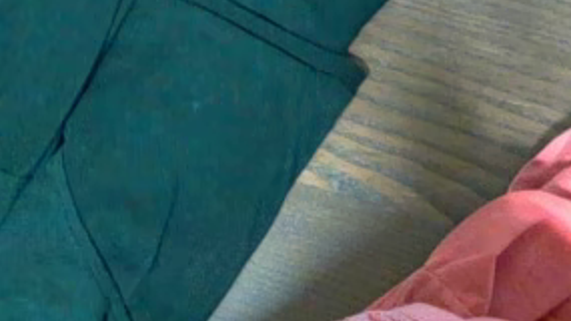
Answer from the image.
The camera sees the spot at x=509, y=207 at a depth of 11.2in.
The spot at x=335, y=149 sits 13.0in from the camera.
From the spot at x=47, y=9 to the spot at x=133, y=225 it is 4.9in.
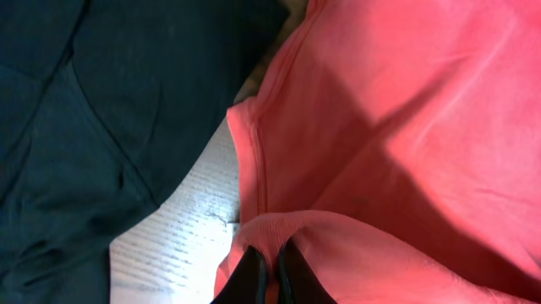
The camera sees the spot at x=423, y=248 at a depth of 9.4in.
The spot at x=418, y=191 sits 9.0in from the camera.
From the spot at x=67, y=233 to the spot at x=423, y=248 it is 11.4in.
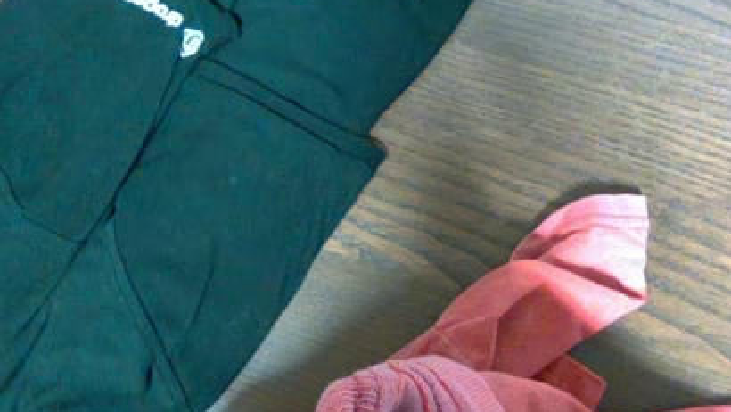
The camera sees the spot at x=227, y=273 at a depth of 12.6in.
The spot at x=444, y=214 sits 13.0in from the camera.
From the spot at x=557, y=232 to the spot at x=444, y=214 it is 2.4in.
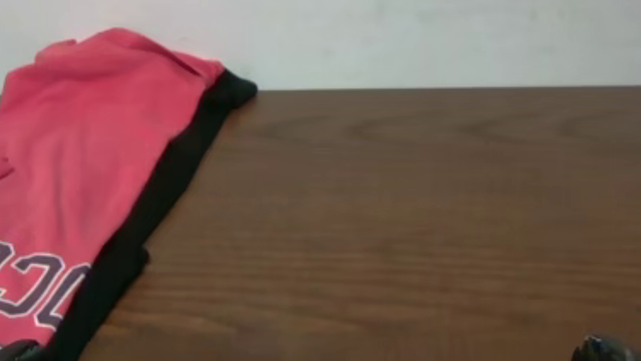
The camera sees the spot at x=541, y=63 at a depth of 24.3in.
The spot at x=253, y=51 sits 23.5in from the camera.
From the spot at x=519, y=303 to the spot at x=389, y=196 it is 5.3in.
